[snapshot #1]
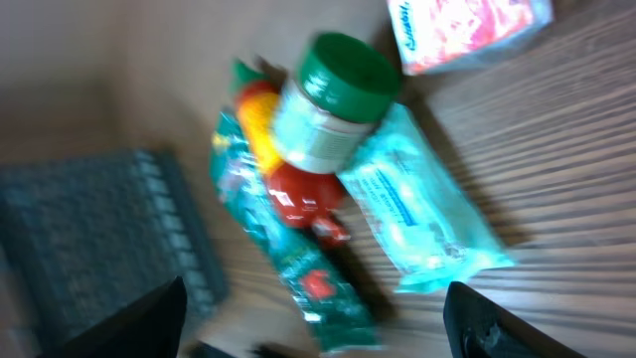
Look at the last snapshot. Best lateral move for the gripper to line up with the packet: right.
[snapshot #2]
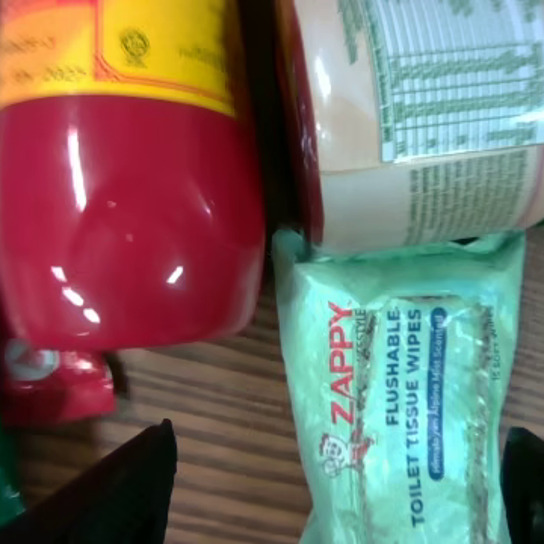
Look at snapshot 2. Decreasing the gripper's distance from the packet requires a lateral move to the right.
